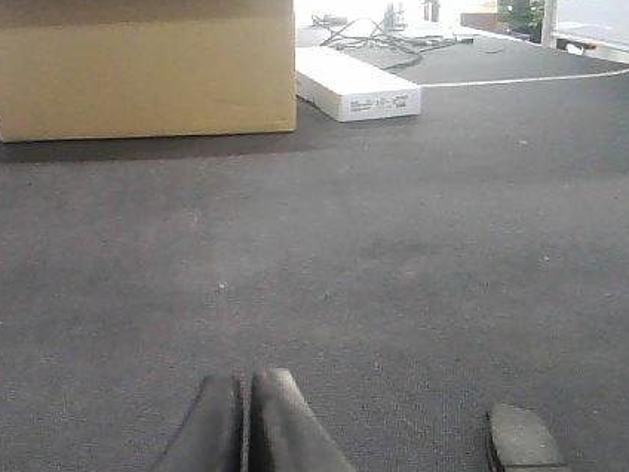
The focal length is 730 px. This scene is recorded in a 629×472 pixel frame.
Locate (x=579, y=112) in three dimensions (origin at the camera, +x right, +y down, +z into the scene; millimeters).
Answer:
(416, -196, 1211)

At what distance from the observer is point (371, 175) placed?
0.90 meters

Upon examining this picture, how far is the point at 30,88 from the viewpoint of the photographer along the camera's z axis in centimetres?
105.7

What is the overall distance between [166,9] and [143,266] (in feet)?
1.76

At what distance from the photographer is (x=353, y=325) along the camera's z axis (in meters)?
0.53

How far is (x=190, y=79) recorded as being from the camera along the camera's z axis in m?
1.08

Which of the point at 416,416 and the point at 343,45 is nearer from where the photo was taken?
the point at 416,416

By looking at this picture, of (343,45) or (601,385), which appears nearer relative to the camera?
(601,385)

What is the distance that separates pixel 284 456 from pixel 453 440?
339 millimetres

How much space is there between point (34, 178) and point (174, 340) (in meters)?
0.50

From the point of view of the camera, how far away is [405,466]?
39.1 cm

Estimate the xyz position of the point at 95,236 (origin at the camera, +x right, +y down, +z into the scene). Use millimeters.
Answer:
(-218, 1, 713)

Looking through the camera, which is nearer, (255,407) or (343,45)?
(255,407)

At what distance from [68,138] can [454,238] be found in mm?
657

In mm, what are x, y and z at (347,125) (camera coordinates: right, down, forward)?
(52, -174, 1164)

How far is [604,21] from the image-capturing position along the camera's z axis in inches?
72.45

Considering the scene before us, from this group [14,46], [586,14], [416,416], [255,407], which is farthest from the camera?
[586,14]

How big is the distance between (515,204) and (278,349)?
15.07 inches

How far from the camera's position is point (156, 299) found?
57.8 cm

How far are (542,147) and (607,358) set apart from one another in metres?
0.56

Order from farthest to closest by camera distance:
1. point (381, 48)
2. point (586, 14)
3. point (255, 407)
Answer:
point (381, 48) → point (586, 14) → point (255, 407)

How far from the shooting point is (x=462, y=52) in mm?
1939

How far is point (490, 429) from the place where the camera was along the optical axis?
40.3 centimetres
